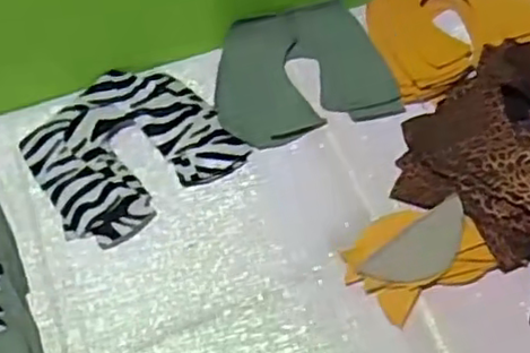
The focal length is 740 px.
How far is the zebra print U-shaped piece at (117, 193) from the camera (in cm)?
67.0
